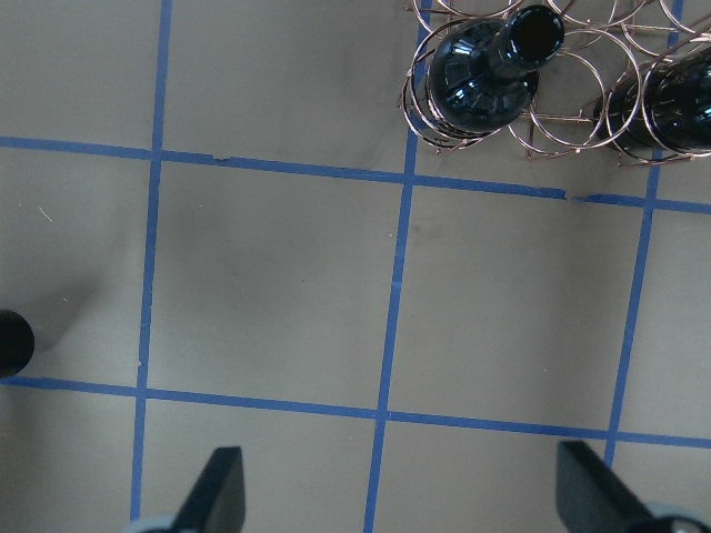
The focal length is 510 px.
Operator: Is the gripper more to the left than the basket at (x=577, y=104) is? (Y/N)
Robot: Y
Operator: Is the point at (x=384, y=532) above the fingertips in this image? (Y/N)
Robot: N.
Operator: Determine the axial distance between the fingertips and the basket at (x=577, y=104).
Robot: The basket at (x=577, y=104): 0.348 m.
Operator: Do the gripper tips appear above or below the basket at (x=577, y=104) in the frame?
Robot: The gripper tips appear below the basket at (x=577, y=104) in the frame.
